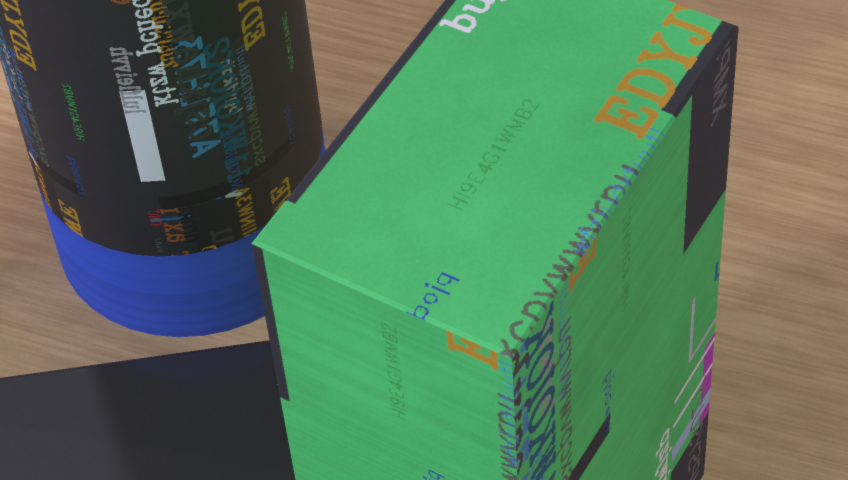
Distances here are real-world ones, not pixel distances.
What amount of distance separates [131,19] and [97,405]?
5.36 inches

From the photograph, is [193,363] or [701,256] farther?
[193,363]

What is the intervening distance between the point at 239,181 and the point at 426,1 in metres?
0.156

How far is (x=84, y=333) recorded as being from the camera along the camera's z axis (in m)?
0.683

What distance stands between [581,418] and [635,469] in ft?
0.221

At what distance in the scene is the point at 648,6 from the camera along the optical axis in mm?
499

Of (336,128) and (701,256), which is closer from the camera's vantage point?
(701,256)

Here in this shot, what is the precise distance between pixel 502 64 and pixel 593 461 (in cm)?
10.0

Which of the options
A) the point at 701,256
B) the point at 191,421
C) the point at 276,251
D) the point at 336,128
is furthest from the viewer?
the point at 336,128

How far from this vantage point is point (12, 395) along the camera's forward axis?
66.0 cm

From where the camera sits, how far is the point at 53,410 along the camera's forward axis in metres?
0.656

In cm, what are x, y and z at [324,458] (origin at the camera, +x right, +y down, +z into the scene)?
(-2.3, 5.1, 51.8)

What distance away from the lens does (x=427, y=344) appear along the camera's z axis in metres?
0.455

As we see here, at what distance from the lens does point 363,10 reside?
0.763 metres

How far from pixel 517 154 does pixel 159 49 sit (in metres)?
0.144

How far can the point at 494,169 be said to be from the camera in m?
0.472

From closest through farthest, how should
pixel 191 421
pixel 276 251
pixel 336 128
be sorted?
pixel 276 251
pixel 191 421
pixel 336 128

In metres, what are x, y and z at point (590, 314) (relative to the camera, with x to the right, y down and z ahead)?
(0.036, 0.016, 0.478)

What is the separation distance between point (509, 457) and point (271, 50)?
180 mm

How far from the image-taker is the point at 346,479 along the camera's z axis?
520mm

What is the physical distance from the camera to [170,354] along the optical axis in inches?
26.28

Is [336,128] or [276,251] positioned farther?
[336,128]

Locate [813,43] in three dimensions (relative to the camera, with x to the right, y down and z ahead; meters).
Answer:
(0.130, -0.065, 0.742)
